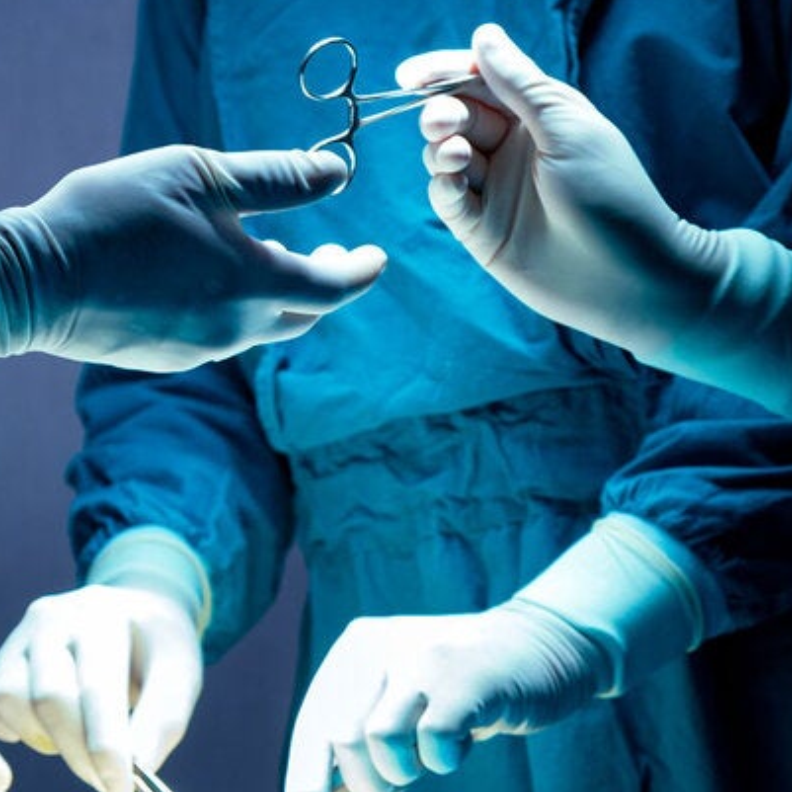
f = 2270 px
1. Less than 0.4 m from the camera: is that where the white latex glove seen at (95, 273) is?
no
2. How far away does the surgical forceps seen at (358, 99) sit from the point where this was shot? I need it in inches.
Estimated at 42.2 in.
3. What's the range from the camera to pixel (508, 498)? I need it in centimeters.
That's 122.5 cm.
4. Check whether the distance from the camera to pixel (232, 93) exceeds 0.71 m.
yes
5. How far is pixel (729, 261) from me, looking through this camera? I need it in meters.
Approximately 1.062 m.
